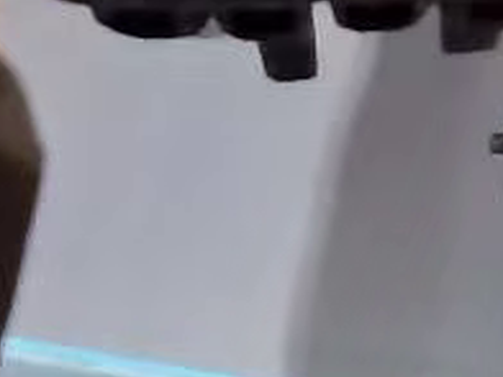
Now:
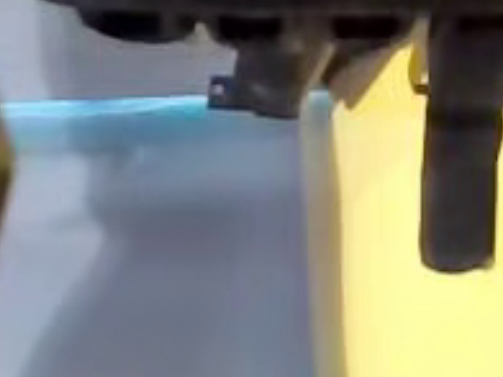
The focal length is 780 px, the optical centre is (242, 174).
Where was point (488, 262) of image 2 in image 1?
out of view
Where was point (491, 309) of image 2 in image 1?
out of view
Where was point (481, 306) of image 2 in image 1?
out of view
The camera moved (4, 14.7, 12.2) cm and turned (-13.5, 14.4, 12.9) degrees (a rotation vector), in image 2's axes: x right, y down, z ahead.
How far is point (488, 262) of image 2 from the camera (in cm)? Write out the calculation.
In image 1: out of view, so can't triangulate
Estimated depth ≈ 12.3 cm
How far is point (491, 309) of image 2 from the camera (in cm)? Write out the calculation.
In image 1: out of view, so can't triangulate
Estimated depth ≈ 16.2 cm
